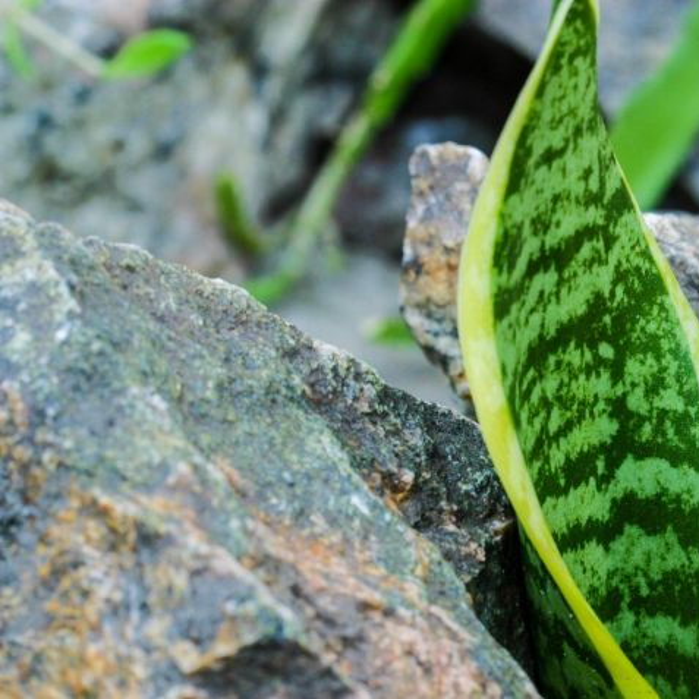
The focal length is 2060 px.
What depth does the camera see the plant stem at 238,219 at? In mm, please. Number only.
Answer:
748
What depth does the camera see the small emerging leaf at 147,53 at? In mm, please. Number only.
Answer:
582
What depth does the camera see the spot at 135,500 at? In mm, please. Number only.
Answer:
350
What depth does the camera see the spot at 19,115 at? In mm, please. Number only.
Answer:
673
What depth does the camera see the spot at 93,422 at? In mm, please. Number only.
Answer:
355
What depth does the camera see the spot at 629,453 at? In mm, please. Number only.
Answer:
384
